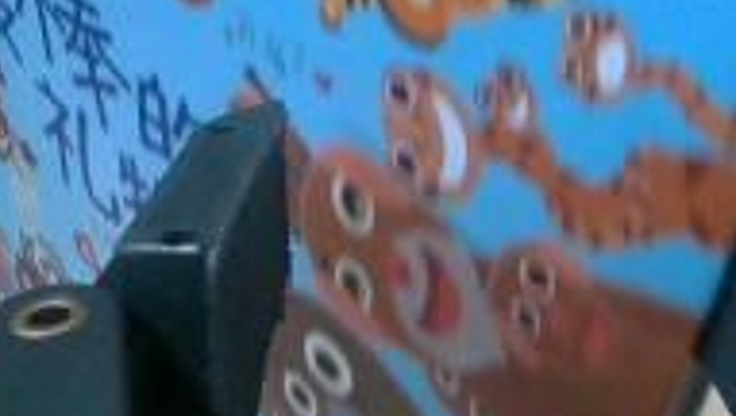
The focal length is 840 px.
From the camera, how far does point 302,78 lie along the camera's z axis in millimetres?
110

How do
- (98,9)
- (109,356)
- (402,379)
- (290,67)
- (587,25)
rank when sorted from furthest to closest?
(98,9), (402,379), (290,67), (587,25), (109,356)

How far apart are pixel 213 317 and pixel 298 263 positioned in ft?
0.20

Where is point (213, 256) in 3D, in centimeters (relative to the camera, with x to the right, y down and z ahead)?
(-1.4, 0.4, 7.6)

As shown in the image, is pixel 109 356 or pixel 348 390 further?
pixel 348 390

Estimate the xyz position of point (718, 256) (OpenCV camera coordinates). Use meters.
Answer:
(0.032, 0.004, 0.076)

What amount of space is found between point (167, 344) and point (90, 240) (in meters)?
0.14

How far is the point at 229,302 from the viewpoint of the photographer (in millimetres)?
81

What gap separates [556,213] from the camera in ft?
0.34

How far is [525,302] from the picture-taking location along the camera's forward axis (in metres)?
0.11

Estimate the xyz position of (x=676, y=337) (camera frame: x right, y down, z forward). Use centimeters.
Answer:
(3.0, 1.3, 8.3)

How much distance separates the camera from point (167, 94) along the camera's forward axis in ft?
0.51

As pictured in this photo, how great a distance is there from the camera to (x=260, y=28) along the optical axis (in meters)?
0.12

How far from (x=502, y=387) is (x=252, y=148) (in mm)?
55

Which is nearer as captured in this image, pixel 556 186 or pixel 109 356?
pixel 109 356

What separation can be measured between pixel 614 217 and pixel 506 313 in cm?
2.5

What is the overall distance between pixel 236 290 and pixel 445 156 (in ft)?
0.13

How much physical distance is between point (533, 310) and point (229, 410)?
0.05m

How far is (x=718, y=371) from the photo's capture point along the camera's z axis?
0.280 ft

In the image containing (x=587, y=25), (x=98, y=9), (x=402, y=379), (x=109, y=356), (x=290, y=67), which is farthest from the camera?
(x=98, y=9)

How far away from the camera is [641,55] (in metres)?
0.08

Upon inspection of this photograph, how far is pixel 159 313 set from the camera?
3.00 inches
